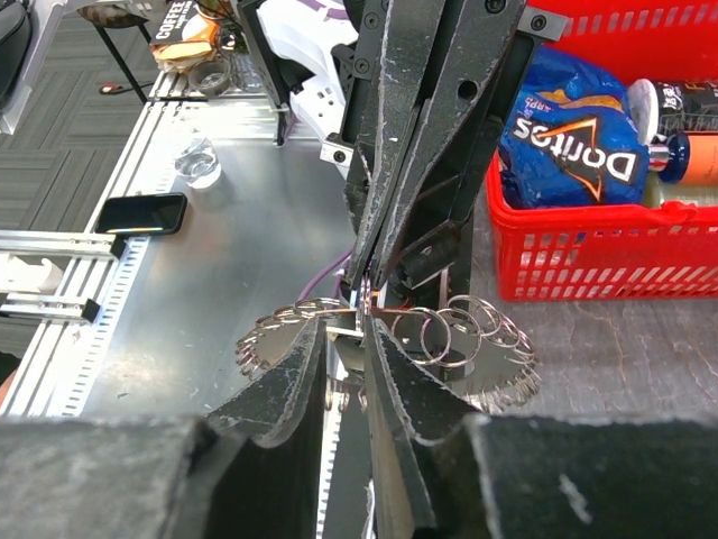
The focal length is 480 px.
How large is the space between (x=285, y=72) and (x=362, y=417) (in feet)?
1.35

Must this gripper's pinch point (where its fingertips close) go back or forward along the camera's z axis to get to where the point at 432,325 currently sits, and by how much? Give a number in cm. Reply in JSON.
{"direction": "forward", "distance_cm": 3.6}

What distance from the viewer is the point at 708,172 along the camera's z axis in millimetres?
502

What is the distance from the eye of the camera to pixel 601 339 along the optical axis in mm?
590

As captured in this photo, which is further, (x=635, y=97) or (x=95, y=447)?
(x=635, y=97)

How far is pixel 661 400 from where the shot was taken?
0.55 meters

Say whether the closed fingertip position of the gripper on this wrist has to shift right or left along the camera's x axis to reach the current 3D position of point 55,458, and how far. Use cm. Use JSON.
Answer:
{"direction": "left", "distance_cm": 1.6}

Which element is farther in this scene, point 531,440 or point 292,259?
point 292,259

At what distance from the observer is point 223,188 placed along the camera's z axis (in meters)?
0.79

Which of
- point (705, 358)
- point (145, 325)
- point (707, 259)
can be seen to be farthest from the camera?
point (145, 325)

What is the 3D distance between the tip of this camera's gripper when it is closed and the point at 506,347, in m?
0.08

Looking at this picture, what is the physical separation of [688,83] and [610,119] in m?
0.11

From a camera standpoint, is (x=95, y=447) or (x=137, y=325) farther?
(x=137, y=325)

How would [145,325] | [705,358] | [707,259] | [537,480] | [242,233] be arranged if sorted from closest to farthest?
[537,480]
[707,259]
[705,358]
[145,325]
[242,233]

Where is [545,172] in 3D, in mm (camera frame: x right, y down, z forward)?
(194, -101, 505)

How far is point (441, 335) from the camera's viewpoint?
186 mm

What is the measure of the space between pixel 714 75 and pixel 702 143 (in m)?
0.19

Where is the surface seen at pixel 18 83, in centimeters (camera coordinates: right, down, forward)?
(-32.1, -17.5, 44.5)

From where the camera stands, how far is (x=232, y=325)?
0.67 m

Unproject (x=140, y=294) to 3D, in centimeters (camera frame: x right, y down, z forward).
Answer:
(-32.5, 3.8, 71.2)

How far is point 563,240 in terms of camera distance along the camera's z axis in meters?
0.47

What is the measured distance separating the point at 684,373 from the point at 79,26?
123.17 inches

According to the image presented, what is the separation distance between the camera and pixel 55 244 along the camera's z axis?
0.76 m

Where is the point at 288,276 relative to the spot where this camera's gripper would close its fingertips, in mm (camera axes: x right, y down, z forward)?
(-96, -7, 544)

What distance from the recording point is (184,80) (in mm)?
940

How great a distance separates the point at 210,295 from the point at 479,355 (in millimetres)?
571

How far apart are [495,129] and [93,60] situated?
2790mm
